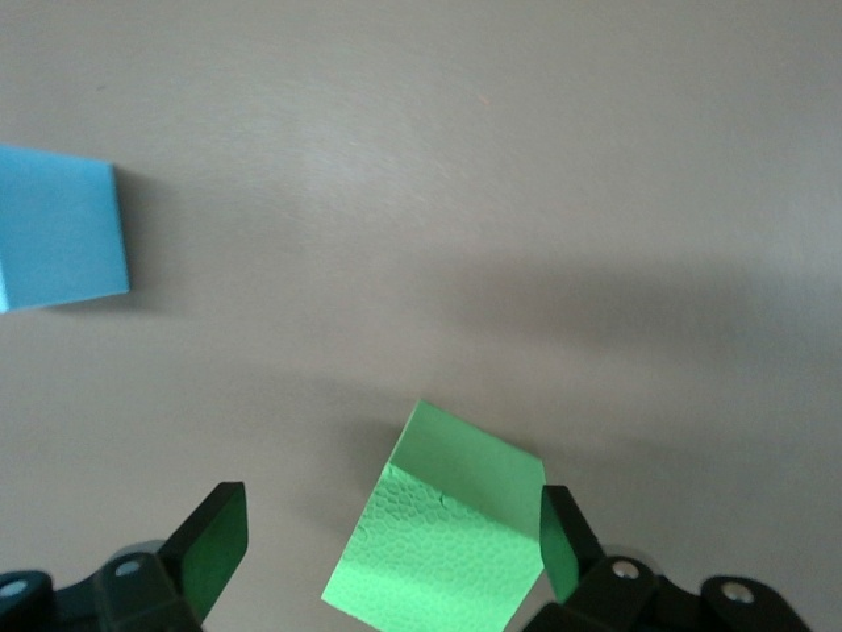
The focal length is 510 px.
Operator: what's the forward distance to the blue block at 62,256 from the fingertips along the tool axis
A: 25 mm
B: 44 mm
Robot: B
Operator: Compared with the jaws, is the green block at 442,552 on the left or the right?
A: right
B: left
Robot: A
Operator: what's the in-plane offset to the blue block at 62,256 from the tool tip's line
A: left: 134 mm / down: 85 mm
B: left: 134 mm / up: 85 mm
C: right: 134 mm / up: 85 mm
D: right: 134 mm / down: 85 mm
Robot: B
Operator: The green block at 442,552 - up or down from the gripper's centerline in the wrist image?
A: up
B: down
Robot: B
